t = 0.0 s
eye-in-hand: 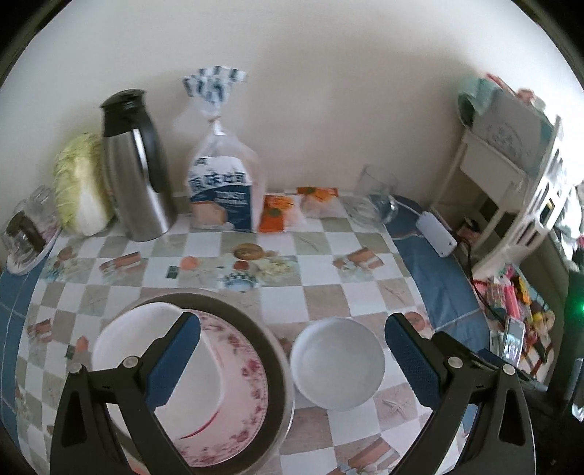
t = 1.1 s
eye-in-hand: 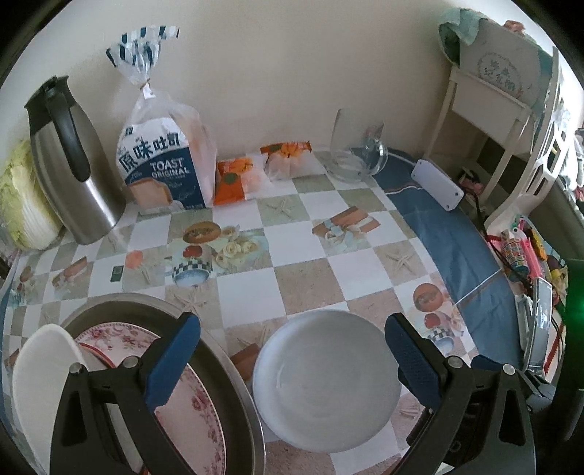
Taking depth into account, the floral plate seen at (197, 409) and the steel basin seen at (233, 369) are 5.2 cm apart.
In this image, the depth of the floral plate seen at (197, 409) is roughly 12.9 cm.
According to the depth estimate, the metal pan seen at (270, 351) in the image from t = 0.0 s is 22.0 cm from the camera.
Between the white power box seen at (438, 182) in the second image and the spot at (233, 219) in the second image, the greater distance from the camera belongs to the white power box seen at (438, 182) in the second image.
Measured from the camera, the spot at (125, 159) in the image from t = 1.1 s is 21.0 cm away.
